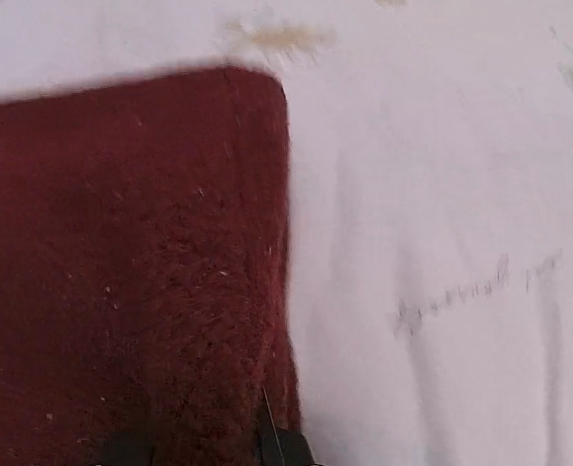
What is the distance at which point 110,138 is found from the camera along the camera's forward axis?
6.40 inches

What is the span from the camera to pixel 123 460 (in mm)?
74

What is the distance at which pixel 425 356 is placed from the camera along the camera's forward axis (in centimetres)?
19.1

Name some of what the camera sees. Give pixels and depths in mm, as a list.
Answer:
- garment (59, 286): 131 mm

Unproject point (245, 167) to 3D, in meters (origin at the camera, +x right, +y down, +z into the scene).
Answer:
(-0.015, -0.024, 0.151)

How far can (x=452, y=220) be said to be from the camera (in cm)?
22.1

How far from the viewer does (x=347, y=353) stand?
192 mm

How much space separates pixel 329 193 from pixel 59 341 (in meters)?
0.157

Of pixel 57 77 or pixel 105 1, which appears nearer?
pixel 57 77

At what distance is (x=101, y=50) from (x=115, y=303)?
0.257m

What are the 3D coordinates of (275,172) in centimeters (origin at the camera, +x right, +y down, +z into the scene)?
(-0.4, -2.2, 15.4)

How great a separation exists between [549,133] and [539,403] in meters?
0.184

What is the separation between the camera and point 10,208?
0.147 metres

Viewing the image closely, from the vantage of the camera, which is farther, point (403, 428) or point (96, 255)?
point (403, 428)

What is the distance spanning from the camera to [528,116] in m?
0.256

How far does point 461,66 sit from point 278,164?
0.681 ft

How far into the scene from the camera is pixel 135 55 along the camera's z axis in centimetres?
28.4

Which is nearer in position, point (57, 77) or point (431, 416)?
point (431, 416)
